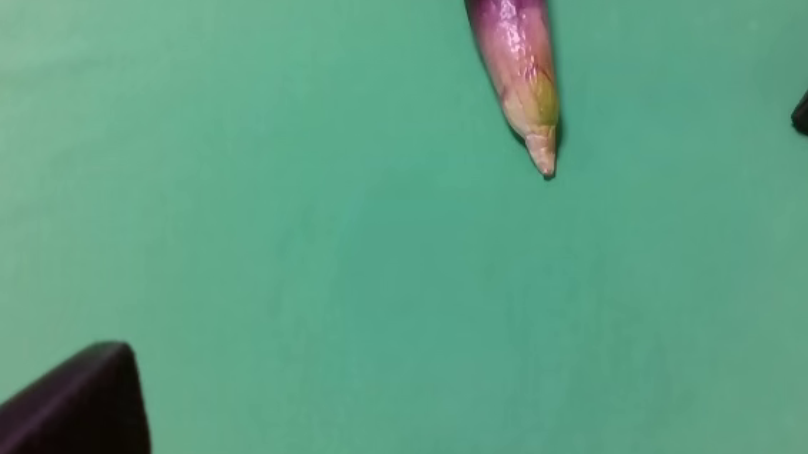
Input: To center the gripper on the eggplant seen at (x=507, y=6), go left or right?
1. right
2. left
Output: 1. right
Input: Does the TCP fall short of the eggplant seen at (x=507, y=6) after 700 mm along its heading?
1. No
2. Yes
Output: 1. No
